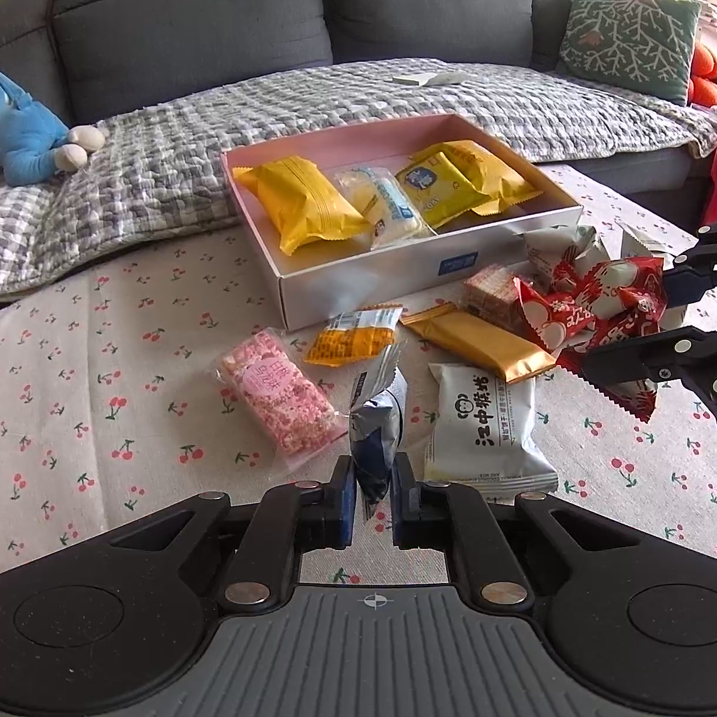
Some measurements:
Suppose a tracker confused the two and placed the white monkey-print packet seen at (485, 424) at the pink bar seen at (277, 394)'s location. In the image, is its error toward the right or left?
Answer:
left
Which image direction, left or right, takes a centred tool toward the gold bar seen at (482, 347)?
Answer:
right
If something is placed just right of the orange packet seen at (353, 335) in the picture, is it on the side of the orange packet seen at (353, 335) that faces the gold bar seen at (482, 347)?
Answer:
yes
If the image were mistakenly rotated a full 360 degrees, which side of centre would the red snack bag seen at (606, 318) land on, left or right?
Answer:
right
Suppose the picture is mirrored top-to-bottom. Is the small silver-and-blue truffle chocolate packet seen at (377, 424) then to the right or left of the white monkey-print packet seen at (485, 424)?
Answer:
left
